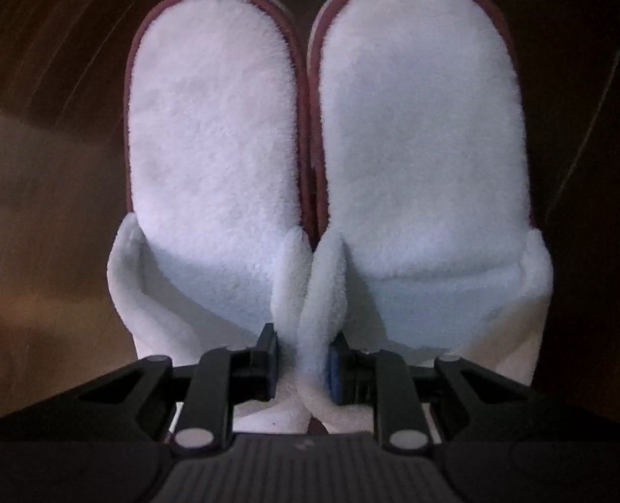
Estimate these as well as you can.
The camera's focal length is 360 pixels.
[request] From the viewpoint of this shot, is pixel (x=332, y=482) under 2 cm away? True or false?
[reply] false
[request] Give me the depth of pixel (x=323, y=446). I need it in centimeters. Just the number.
[reply] 5.6
[request] Depth estimate for pixel (x=409, y=442), please. I need it in centimeters. Just the number.
[reply] 5.6
